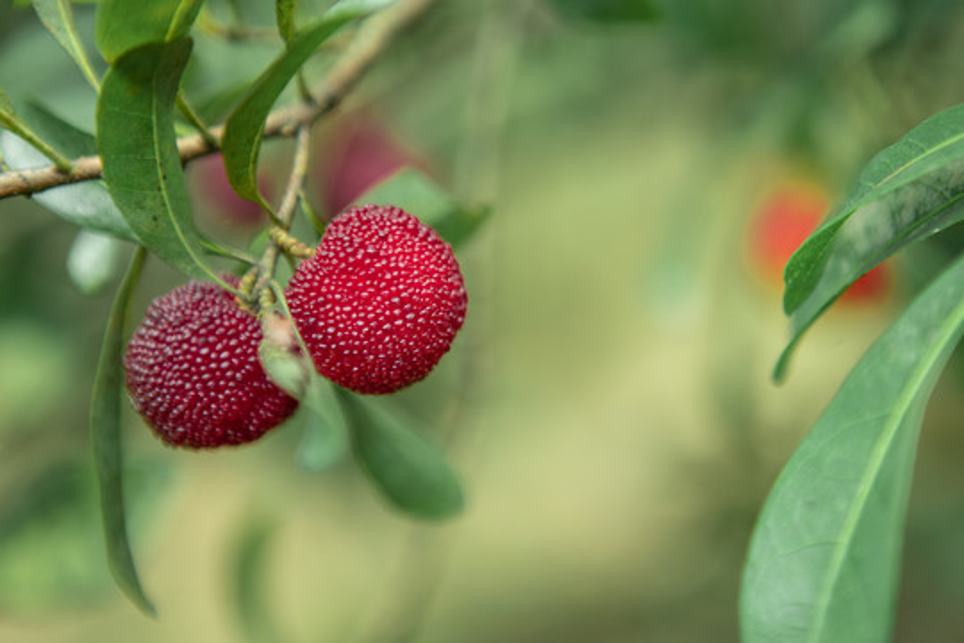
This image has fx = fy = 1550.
Range to the narrow green leaf at x=113, y=442?
Answer:
roughly 21.9cm
Range to the red bayberry fruit at x=377, y=300?
Answer:
roughly 20.4cm
Range to the fruit stem at x=284, y=211?
Answer:
roughly 21.2cm
Range to the surface at x=793, y=526?
Answer:
roughly 18.9cm
Range to the surface at x=249, y=308?
Answer:
roughly 21.2cm
Range to the surface at x=238, y=322?
Answer:
roughly 21.3cm
